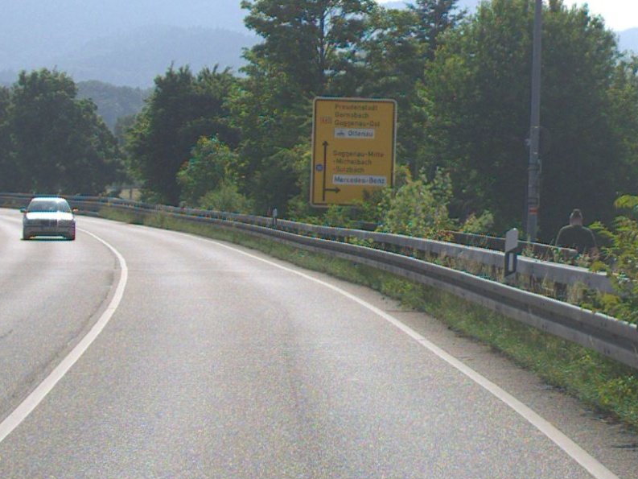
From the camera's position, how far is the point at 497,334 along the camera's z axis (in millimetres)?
29105

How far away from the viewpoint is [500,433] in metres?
17.4

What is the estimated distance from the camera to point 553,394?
20907mm

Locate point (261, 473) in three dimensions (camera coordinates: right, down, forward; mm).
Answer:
(-317, 1264, 15007)

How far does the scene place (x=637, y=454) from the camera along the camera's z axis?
1615cm

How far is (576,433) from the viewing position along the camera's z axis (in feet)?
57.0

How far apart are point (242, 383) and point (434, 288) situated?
51.0 ft

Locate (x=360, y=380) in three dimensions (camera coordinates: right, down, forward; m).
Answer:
(0.34, 1.14, 22.46)

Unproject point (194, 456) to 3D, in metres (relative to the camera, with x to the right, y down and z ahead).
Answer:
(-0.72, 1.25, 15.93)

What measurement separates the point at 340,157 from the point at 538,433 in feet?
195

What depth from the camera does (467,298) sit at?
35.5m

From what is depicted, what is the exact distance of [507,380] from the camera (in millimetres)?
22446

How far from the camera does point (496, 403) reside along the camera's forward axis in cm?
1985

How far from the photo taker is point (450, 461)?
15564 millimetres
